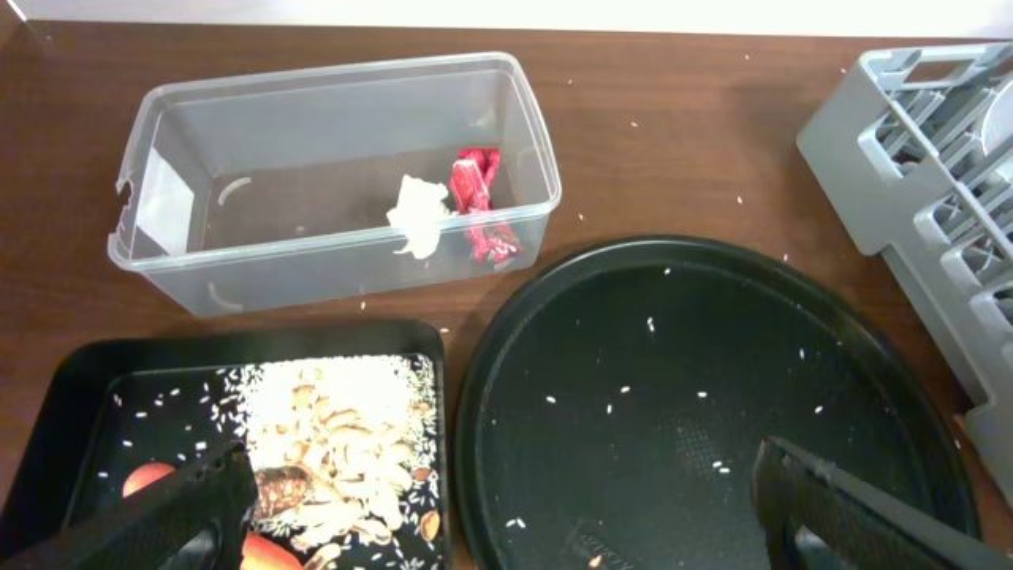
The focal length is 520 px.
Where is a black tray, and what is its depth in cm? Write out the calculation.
Location: (754, 363)
Endpoints: (461, 402), (929, 402)
Apparent size = 929 - 461 = 468 px
Physical size ≈ 35.5 cm
Distance from the camera = focal length × physical size / apparent size = 520 × 35.5 / 468 = 39.4 cm
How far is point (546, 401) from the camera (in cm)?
39.3
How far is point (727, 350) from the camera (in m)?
0.420
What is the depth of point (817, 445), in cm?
38.4
